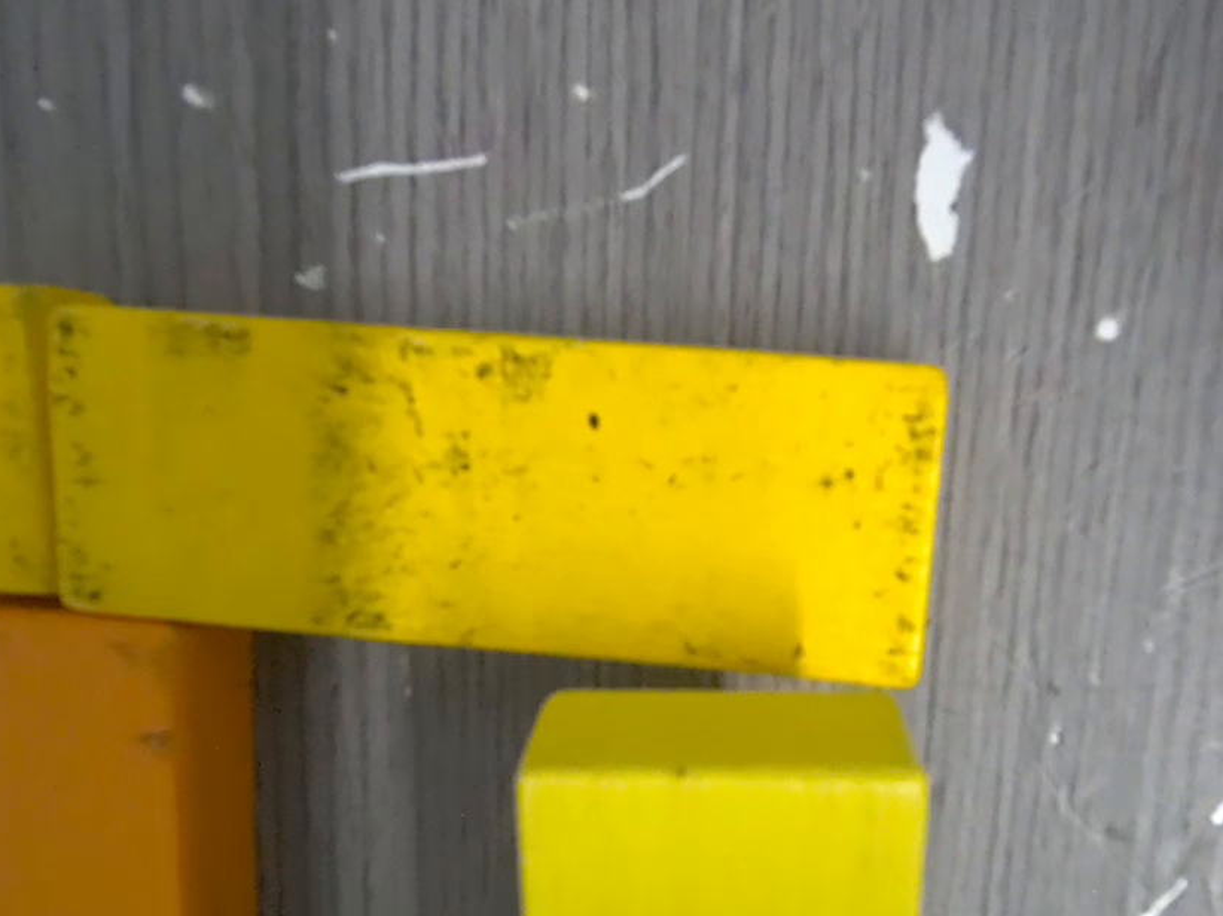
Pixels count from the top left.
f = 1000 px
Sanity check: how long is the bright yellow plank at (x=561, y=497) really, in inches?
3.5 inches

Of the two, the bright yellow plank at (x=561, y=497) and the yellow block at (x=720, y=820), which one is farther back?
the bright yellow plank

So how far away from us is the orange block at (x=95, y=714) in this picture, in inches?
4.1 inches

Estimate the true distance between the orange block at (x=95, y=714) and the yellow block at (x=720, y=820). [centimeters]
7.3 centimeters

